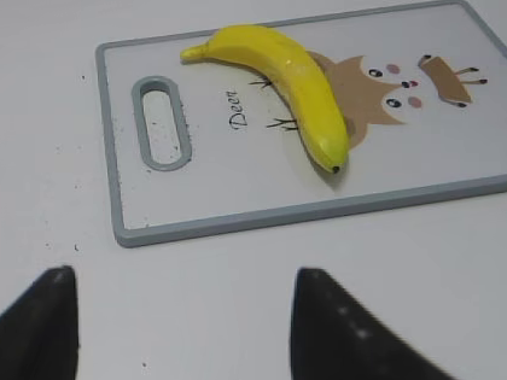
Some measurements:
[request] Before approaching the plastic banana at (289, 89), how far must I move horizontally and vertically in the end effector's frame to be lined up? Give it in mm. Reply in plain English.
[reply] The alignment correction needed for the plastic banana at (289, 89) in the gripper's frame is 90 millimetres right and 49 millimetres down.
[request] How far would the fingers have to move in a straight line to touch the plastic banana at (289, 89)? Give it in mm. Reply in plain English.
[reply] The plastic banana at (289, 89) is located 379 millimetres from the end effector's fingertips.
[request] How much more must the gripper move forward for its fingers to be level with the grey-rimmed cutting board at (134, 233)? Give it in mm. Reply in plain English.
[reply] Only counting the approach direction, the grey-rimmed cutting board at (134, 233) is forward of the fingertip plane by 268 millimetres.
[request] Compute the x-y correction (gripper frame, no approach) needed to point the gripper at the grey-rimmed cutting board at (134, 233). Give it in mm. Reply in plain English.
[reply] The in-plane displacement from the gripper axis to the grey-rimmed cutting board at (134, 233) amounts to 30 millimetres left and 126 millimetres down.
